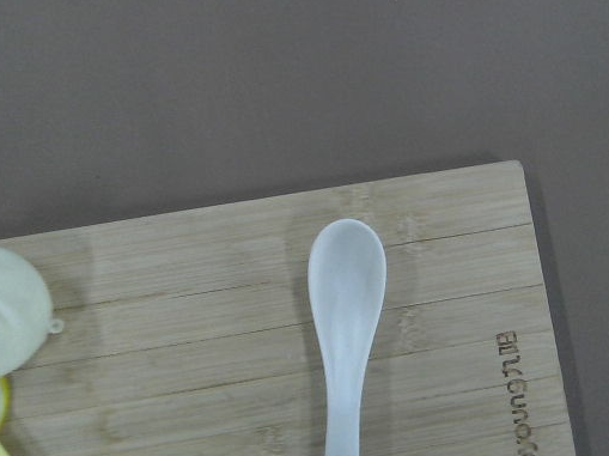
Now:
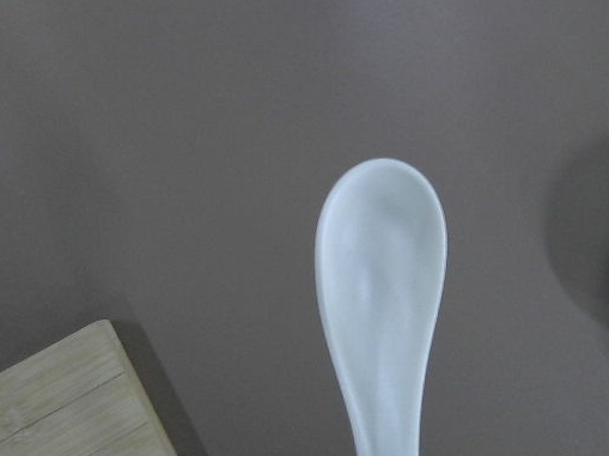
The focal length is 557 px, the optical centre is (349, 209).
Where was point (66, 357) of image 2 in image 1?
[478, 184]
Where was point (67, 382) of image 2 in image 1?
[472, 211]
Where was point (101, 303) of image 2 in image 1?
[507, 145]
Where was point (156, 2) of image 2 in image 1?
out of view
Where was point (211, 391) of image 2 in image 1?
[595, 280]
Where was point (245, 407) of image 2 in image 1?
out of view
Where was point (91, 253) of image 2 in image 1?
[512, 88]
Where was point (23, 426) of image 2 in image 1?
[416, 239]
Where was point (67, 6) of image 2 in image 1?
out of view
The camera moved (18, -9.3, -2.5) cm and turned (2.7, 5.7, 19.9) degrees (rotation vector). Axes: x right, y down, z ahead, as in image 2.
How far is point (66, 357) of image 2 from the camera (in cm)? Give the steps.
In image 1: (478, 184)
Lens distortion: small
Without the rotation = (478, 184) rotated by (-2.7, -5.7, -19.9) degrees = (410, 178)
Shift in x = 410 - 66 = 344 px
Pixels from centre = 410 - 349 = 61 px
Depth = (focal length * move right - pixels from centre * move ahead) / shift = (557 * 18 - 61 * (-2.5)) / 344 = (10026 - (-152.5)) / 344 = 10178.5 / 344 = 29.6 cm
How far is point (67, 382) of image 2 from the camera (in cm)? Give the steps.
In image 1: (472, 211)
Lens distortion: small
Without the rotation = (472, 211) rotated by (-2.7, -5.7, -19.9) degrees = (414, 205)
Shift in x = 414 - 67 = 347 px
Pixels from centre = 414 - 349 = 65 px
Depth = (focal length * move right - pixels from centre * move ahead) / shift = (557 * 18 - 65 * (-2.5)) / 347 = (10026 - (-162.5)) / 347 = 10188.5 / 347 = 29.4 cm
